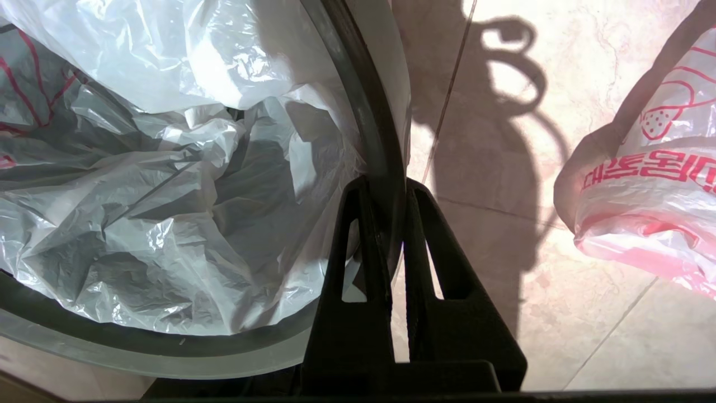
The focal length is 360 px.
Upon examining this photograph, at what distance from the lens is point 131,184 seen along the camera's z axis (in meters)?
0.200

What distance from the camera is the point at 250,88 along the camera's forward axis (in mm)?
156

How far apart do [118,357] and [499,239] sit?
1.296 ft

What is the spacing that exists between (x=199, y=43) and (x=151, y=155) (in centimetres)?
9.4

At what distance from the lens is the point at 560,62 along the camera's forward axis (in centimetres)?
33.0

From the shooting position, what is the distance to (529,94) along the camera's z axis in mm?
349

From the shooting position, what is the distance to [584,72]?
330mm

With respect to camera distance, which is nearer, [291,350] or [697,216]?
[291,350]

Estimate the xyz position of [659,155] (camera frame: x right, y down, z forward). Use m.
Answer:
(0.239, -0.036, 0.284)

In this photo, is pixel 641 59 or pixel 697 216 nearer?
pixel 697 216

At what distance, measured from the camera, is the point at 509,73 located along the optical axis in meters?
0.343

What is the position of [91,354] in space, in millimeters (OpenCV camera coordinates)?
(-137, 79, 182)

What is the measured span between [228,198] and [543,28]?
0.304m

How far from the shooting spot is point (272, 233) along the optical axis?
0.189 meters

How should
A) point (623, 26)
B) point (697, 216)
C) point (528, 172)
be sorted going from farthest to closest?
1. point (528, 172)
2. point (623, 26)
3. point (697, 216)

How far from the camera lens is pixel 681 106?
28.3cm

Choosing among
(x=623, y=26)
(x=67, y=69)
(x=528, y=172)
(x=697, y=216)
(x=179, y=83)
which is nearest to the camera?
(x=179, y=83)

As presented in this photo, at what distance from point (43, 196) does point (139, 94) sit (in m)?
0.074

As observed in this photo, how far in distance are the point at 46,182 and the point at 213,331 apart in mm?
120

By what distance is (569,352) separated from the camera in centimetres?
52.0

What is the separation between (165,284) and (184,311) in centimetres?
1.8

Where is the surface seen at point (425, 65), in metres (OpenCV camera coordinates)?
(0.065, -0.133, 0.353)

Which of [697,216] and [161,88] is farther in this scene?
[697,216]
